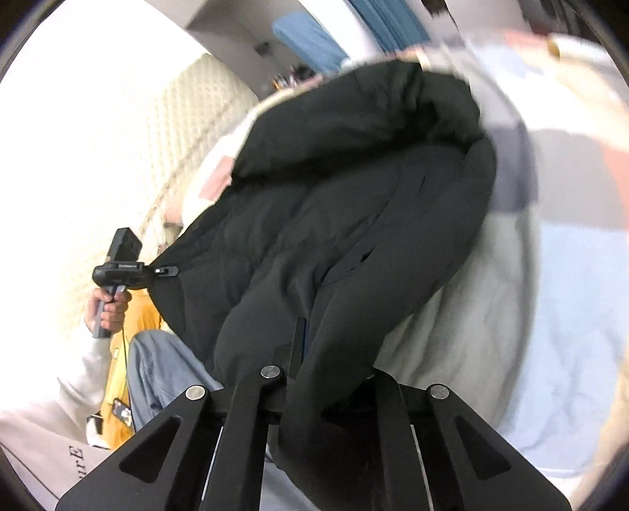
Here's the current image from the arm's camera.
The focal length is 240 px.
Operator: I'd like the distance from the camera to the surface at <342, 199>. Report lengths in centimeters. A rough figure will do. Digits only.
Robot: 32
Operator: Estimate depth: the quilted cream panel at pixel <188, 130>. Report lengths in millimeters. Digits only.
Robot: 910
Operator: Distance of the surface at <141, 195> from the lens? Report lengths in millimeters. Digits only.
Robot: 825
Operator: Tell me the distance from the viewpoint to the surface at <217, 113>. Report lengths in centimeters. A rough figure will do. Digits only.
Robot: 99
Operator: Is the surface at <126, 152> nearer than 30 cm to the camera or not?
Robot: no
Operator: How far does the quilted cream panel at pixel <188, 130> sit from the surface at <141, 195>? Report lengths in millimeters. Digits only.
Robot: 381
